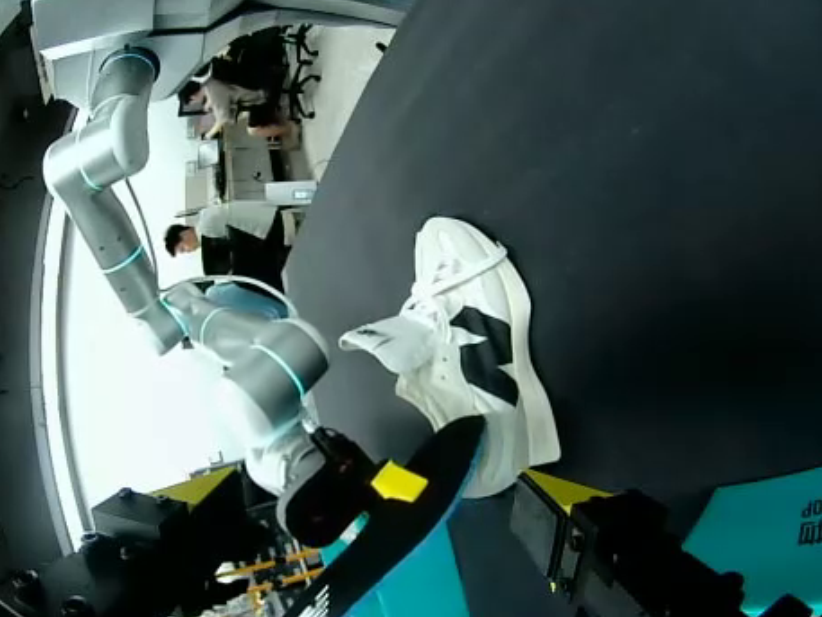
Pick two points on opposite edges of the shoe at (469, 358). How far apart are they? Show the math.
Physical span ≈ 14.5 cm
Endpoints: (414, 405), (530, 308)
Apparent span = sqrt((530 - 414)^2 + (405 - 308)^2) = 151 px
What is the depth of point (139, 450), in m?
2.648
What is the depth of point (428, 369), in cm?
33.0
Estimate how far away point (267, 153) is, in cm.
360.2
